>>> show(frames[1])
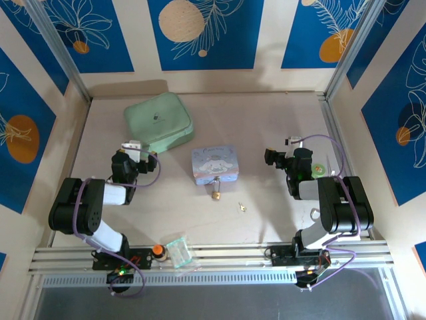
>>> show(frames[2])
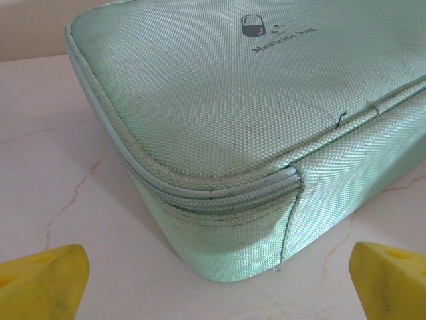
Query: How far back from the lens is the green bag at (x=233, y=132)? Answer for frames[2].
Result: 10.8 centimeters.
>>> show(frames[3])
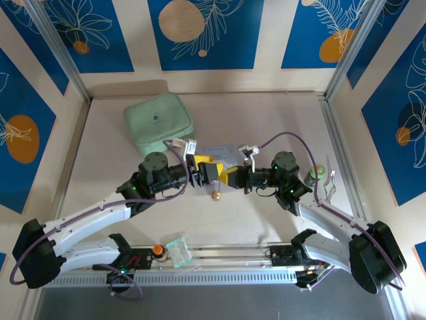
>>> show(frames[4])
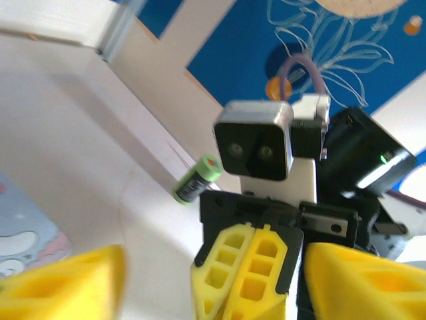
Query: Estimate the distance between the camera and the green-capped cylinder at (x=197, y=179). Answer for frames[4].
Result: 49.4 centimeters.
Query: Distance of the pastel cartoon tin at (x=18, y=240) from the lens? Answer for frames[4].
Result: 23.9 centimeters.
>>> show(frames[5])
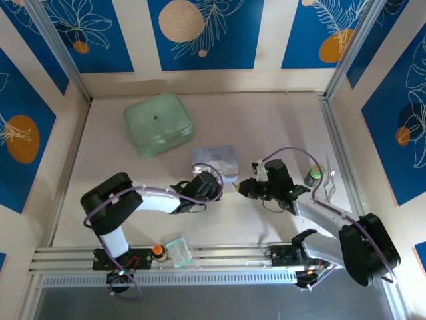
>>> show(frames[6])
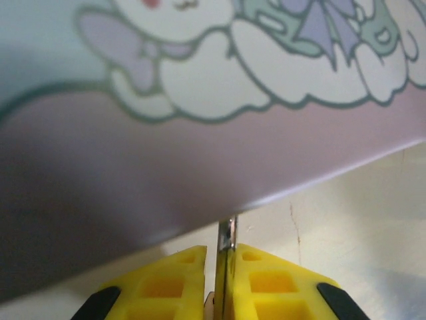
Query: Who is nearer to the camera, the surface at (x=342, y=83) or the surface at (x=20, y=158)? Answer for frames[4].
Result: The surface at (x=20, y=158).
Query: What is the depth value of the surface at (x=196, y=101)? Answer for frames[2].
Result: 12.5 centimeters.
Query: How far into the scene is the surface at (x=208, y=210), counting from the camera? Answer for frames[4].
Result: 18.6 centimeters.
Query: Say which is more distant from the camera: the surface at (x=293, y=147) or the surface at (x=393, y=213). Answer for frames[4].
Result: The surface at (x=393, y=213).
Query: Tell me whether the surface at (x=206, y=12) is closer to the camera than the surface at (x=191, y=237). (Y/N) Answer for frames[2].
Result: N.
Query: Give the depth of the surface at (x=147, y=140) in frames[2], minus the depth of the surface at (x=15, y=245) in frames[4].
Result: -12.5 centimeters.
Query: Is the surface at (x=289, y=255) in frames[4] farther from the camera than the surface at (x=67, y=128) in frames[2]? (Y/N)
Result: N.
